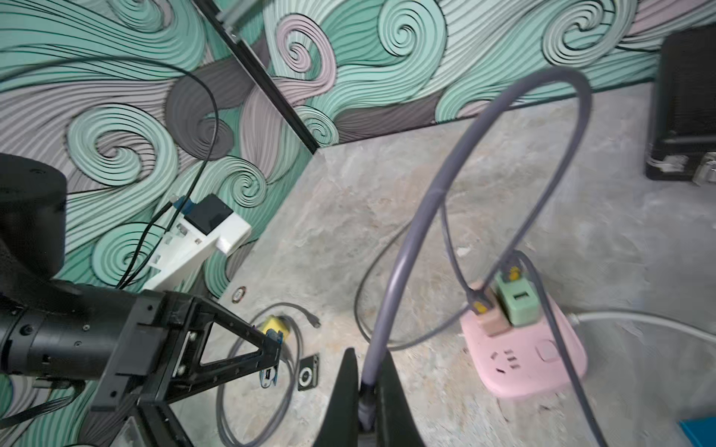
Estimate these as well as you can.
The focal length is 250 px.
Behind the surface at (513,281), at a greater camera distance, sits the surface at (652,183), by 6.4 cm.
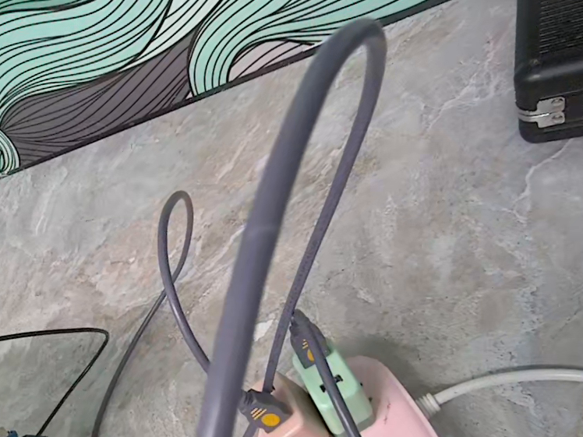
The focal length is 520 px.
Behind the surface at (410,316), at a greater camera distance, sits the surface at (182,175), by 20.1 cm.
